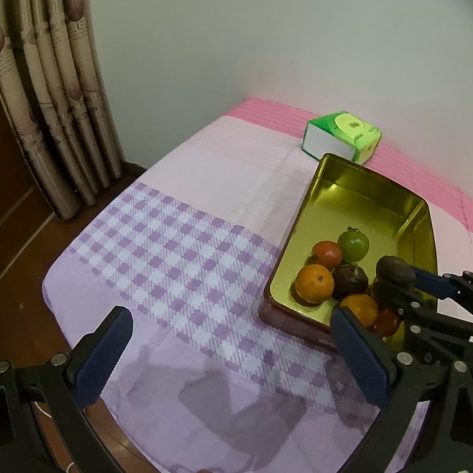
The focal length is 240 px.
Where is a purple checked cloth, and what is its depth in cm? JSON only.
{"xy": [208, 386], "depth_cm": 17.6}
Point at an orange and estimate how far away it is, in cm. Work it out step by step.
Pixel: (314, 284)
Edge pixels: (306, 301), (323, 266)
Size in pixels = √((323 − 306)² + (301 − 266)²) = 39 px
True size ≈ 3.6 cm
Depth = focal length × true size ÷ size in pixels = 240 × 3.6 ÷ 39 = 22.2 cm
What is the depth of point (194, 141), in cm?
38.2
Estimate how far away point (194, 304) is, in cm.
21.8
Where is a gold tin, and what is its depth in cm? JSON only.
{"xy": [346, 194], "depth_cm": 31.4}
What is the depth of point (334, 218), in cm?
28.7
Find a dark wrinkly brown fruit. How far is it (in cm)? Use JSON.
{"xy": [350, 277], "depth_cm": 20.7}
